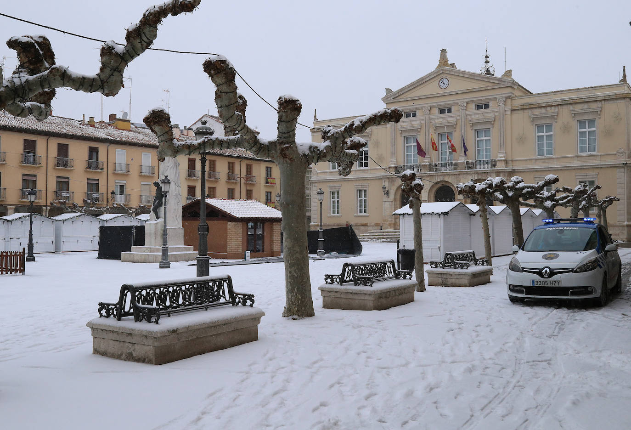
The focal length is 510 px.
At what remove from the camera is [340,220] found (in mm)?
50281

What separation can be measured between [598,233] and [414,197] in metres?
3.95

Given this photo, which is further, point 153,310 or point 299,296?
point 299,296

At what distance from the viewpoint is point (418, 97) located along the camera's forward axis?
46531 mm

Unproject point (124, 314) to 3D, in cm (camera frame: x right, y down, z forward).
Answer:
(-229, 119, 616)

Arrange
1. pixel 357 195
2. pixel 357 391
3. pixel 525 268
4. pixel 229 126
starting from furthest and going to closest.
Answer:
pixel 357 195
pixel 525 268
pixel 229 126
pixel 357 391

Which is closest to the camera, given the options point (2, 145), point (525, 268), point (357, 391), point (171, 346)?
point (357, 391)

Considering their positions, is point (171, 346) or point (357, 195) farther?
point (357, 195)

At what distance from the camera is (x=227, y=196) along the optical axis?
176 ft

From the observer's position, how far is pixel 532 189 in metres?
18.6

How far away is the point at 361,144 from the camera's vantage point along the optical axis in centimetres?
988

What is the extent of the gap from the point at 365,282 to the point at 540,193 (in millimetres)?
16603

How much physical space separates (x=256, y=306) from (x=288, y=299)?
1.58 m

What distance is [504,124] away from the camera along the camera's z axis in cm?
4256

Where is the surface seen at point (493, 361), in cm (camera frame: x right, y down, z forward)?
(202, 166, 584)

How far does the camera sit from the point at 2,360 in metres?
5.88

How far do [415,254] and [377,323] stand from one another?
4.38 meters

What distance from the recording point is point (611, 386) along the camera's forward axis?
4980 millimetres

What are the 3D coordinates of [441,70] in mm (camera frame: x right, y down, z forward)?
(10949, -12630, 44781)

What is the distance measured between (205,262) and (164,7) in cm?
861

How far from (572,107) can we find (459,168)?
9.87 meters

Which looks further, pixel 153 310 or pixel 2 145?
pixel 2 145

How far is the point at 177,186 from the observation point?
23672mm
